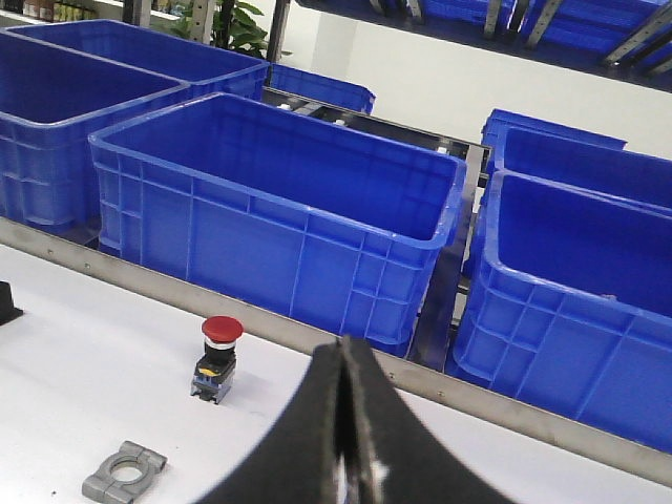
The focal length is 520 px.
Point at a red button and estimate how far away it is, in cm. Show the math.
Pixel: (223, 330)
Edges: (202, 329), (243, 329)
Size in pixels = 243 − 202 = 41 px
Real size ≈ 3.8 cm
Depth = focal length × real size / size in pixels = 520 × 3.8 / 41 = 48.2 cm
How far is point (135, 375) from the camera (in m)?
0.51
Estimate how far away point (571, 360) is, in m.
0.53
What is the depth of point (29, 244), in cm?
68.3
